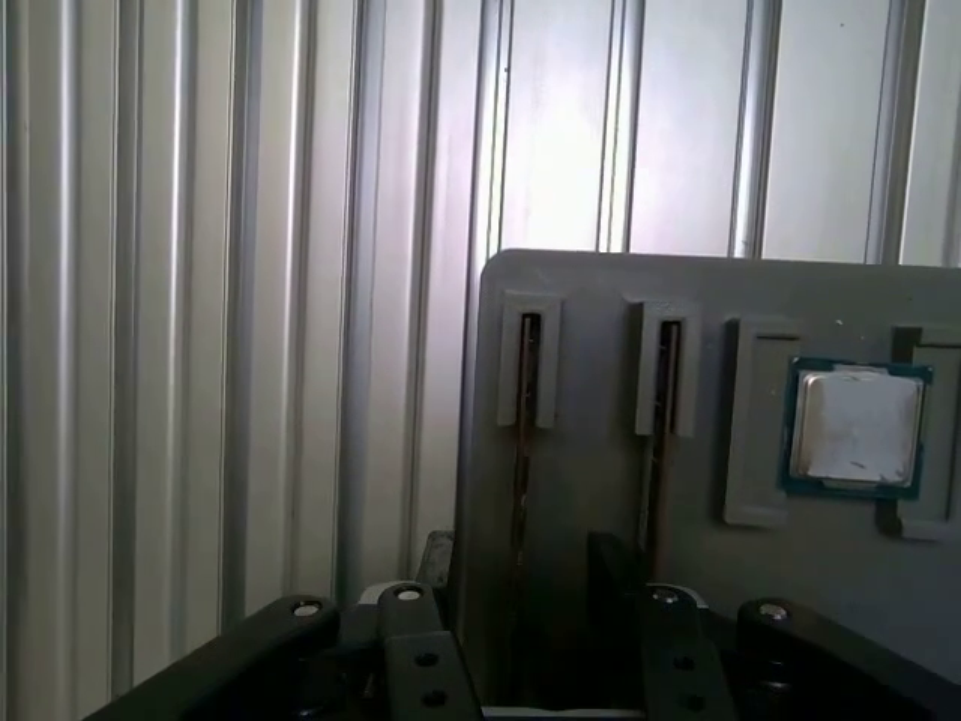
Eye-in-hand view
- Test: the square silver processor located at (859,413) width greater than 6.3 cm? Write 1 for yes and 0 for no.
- 0
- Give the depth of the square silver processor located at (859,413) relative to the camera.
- 6.2 in
